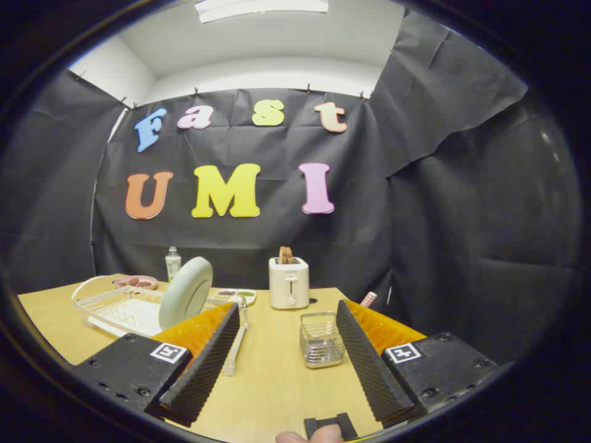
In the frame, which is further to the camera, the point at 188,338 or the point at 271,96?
the point at 271,96

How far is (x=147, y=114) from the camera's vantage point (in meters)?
0.600

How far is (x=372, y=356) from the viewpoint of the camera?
63 mm

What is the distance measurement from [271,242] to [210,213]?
0.754 feet

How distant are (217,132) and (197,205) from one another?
321 mm

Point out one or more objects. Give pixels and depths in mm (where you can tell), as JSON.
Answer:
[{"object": "dish rack", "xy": [120, 310]}, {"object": "wooden table", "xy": [273, 381]}, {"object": "shallow dish", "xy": [236, 296]}, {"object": "small bottle", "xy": [173, 263], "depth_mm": 343}, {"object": "pinkish bowl", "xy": [136, 282]}]

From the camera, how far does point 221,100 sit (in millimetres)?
629

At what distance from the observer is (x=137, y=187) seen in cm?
58.8

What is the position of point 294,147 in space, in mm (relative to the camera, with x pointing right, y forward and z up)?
(-2, 643, 291)

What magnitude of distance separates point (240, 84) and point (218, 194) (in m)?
0.596

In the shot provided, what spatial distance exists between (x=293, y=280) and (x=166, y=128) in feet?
2.729

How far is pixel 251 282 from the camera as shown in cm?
60.9

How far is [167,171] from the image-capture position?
0.602m

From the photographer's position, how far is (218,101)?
2.063 ft

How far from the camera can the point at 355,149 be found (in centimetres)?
64.2

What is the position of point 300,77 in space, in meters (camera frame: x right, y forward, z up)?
(0.026, 0.658, 0.744)

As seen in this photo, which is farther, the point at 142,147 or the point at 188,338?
the point at 142,147
